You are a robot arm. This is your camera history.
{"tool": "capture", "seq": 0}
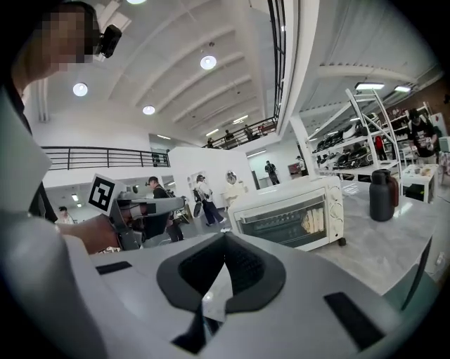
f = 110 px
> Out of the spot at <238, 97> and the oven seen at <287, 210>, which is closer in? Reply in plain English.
The oven seen at <287, 210> is closer to the camera.
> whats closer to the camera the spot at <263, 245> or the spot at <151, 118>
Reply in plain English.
Pretty sure it's the spot at <263, 245>.
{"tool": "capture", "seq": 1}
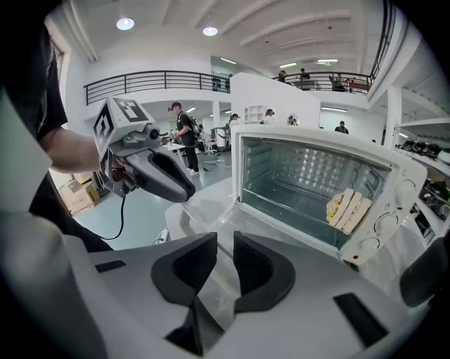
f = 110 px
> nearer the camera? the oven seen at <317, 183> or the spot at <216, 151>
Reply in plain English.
Should be the oven seen at <317, 183>.
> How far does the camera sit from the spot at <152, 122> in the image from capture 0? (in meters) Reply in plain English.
It's about 4.67 m away.
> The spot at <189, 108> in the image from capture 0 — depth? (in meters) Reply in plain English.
The depth is 5.05 m.
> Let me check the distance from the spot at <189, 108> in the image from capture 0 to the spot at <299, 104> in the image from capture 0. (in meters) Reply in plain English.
I get 5.42 m.
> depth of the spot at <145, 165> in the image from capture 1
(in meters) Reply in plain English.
The camera is 0.12 m from the spot at <145, 165> in the image from capture 1.
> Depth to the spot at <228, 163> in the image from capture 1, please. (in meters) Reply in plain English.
It's about 3.16 m away.
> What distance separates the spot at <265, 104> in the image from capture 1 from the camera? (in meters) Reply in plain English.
Around 3.20 m.
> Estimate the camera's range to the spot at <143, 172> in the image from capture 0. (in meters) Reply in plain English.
About 3.95 m from the camera.
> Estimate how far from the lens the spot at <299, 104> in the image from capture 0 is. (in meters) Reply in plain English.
That's 1.81 m.
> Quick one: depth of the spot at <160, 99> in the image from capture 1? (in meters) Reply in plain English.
Estimated at 2.94 m.
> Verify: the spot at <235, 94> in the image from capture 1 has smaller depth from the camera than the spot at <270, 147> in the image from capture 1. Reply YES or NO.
NO
